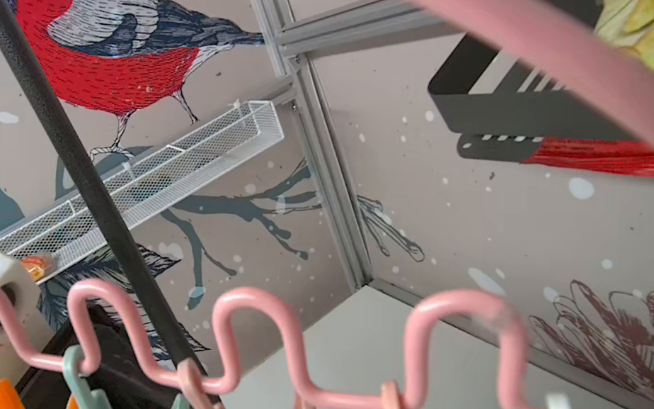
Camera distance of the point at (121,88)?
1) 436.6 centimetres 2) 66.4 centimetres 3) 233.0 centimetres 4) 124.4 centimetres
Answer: 2
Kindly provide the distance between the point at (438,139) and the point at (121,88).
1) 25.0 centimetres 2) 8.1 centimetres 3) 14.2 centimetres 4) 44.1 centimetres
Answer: 4
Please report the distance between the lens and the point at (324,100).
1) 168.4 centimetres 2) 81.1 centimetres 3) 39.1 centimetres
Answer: 2
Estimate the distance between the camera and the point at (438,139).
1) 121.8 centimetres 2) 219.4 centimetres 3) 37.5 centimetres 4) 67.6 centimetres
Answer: 4
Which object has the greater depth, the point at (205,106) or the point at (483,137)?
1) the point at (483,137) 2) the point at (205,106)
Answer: 2
